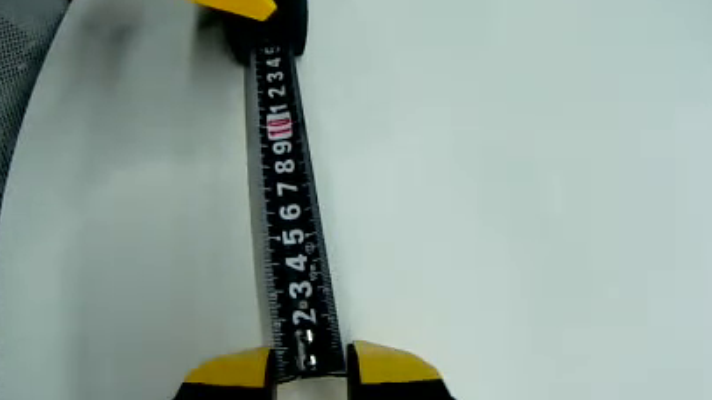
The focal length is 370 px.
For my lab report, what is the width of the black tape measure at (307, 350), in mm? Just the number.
21
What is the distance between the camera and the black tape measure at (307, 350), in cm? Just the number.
11.4
